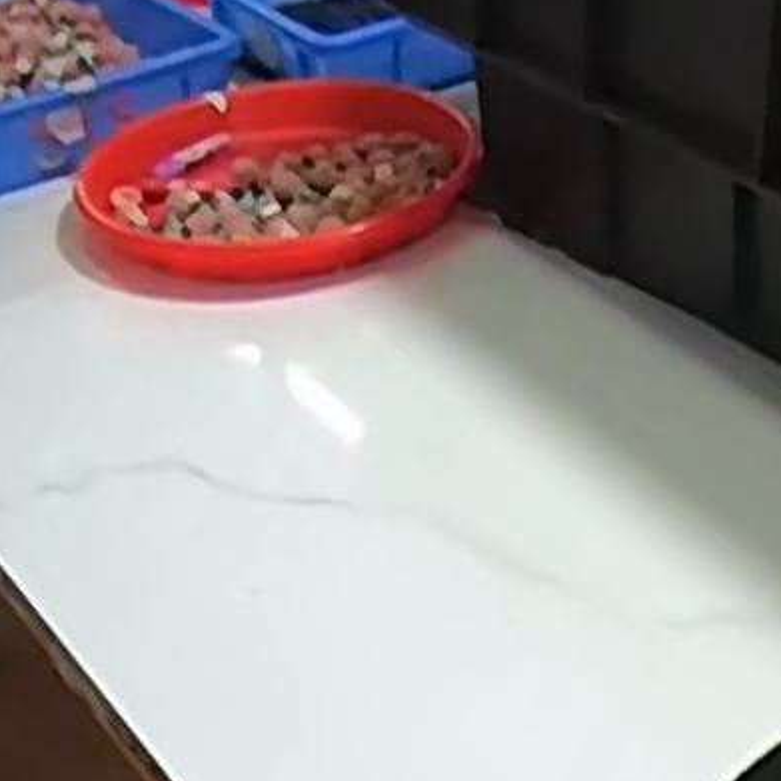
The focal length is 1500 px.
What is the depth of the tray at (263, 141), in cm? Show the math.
Endpoints: (72, 187), (477, 166)
Actual size ≈ 26.3 cm
Size in the image = √((477 - 72)² + (187 - 166)²) = 406 px
Depth = focal length × actual size / size in the image = 1500 × 26.3 / 406 = 97.2 cm
